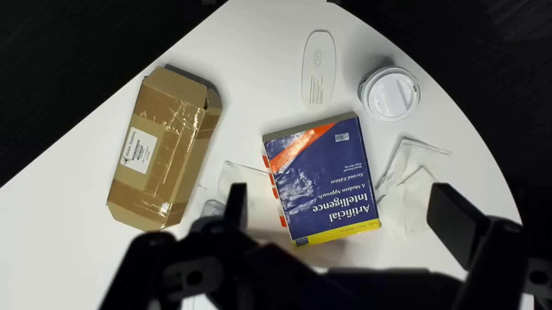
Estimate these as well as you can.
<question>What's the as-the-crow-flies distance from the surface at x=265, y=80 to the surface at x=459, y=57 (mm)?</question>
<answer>1166</answer>
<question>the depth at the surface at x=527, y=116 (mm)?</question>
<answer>1520</answer>
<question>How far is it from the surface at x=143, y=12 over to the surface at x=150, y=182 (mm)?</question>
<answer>990</answer>
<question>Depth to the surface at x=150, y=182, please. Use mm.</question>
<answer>626</answer>
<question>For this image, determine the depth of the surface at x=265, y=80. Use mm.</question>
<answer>634</answer>
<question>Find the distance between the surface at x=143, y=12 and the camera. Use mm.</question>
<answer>1339</answer>
